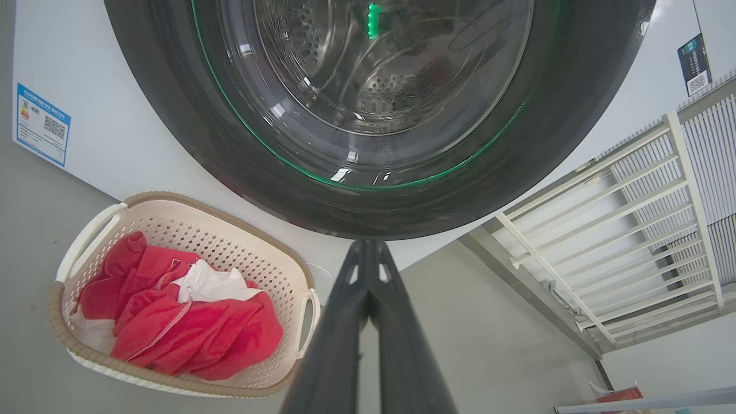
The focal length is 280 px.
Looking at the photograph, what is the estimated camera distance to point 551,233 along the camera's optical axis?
1516mm

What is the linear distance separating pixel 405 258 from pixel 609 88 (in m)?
0.363

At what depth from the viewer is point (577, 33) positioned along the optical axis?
250mm

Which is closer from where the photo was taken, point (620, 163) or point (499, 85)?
point (499, 85)

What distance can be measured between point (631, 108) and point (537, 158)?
13.4cm

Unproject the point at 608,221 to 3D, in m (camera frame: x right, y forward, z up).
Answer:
(1.204, 1.365, -0.103)

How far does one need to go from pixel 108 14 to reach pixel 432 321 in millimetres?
1011

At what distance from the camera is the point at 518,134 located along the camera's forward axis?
31.0cm

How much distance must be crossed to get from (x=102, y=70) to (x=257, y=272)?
1.192ft

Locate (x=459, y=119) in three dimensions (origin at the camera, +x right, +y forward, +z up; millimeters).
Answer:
(113, 343, 98)

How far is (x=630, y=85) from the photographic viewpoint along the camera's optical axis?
0.997 feet

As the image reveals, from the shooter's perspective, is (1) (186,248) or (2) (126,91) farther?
(1) (186,248)

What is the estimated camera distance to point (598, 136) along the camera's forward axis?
34.4cm

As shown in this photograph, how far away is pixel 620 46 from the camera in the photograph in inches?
9.52

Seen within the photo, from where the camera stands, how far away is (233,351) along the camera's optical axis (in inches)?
14.60

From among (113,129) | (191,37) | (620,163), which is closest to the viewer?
(191,37)

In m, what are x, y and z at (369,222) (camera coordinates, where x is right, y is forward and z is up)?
(0.004, 0.393, -0.031)

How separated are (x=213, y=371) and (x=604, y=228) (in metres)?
1.789

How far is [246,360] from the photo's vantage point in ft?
1.251

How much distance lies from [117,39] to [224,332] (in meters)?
0.355

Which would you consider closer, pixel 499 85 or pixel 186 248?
pixel 499 85

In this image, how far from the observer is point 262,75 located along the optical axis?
0.342 meters

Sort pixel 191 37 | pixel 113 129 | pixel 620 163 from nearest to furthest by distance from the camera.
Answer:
1. pixel 191 37
2. pixel 113 129
3. pixel 620 163
